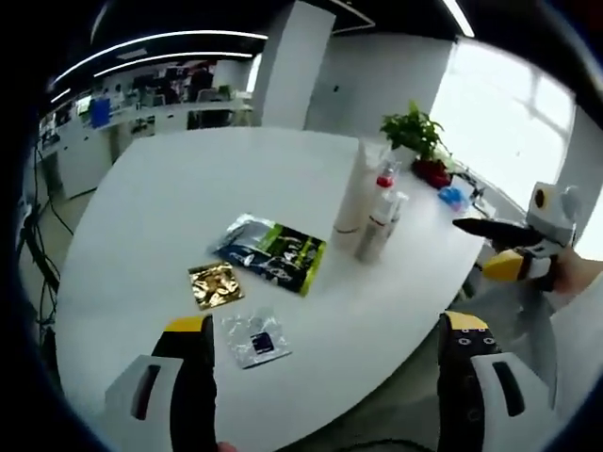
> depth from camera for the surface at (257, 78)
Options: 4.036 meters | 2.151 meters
2.151 meters
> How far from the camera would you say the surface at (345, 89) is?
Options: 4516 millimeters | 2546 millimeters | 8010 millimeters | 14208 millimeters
2546 millimeters
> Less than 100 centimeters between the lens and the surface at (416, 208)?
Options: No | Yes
Yes
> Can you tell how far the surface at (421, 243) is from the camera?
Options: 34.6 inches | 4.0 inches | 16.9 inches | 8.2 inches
16.9 inches
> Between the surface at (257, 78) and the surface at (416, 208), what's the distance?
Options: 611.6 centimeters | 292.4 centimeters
292.4 centimeters
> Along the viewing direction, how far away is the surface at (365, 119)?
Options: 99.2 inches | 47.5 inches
99.2 inches
